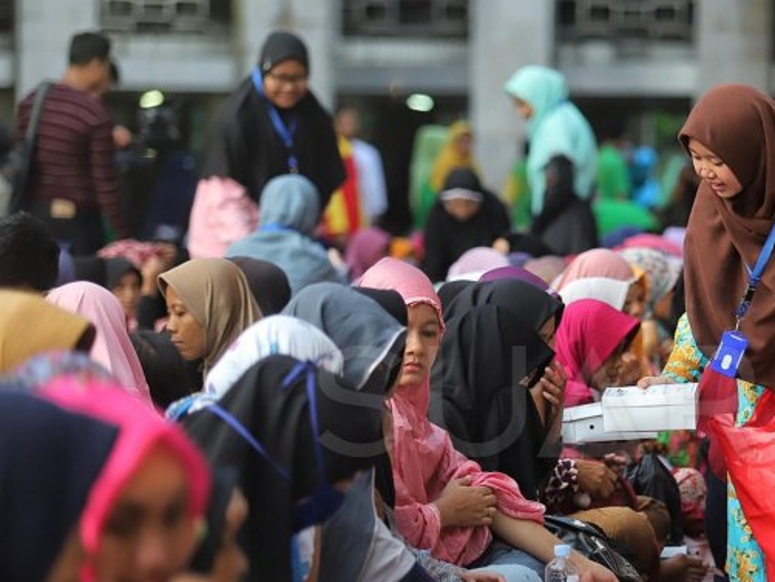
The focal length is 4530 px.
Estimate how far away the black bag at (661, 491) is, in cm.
1651.6
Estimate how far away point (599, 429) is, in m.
14.742
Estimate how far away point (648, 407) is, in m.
14.102
